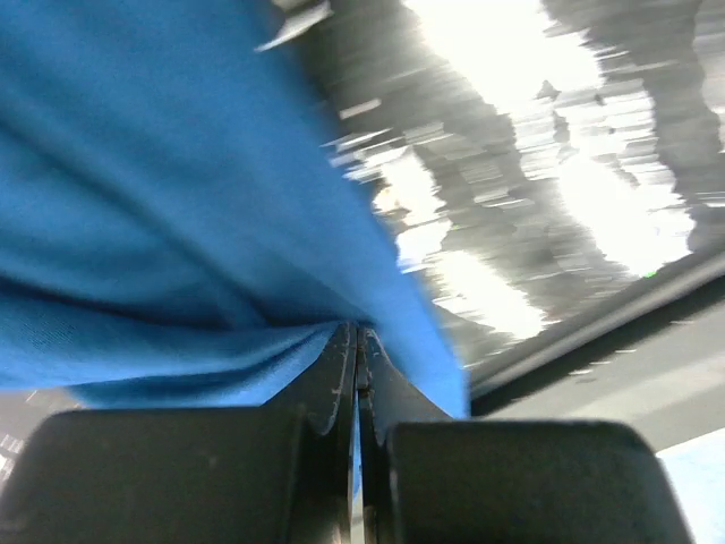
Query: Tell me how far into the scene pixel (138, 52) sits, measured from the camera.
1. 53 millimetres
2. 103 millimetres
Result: 2.
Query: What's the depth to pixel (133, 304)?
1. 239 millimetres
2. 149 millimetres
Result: 2.
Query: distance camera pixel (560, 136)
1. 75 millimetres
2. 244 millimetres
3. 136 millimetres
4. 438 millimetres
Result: 3.
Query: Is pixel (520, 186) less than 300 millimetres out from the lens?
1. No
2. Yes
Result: 2.
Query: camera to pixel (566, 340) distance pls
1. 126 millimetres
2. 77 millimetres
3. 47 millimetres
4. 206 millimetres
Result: 4.
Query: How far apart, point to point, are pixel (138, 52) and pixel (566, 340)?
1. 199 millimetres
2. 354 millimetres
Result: 1.
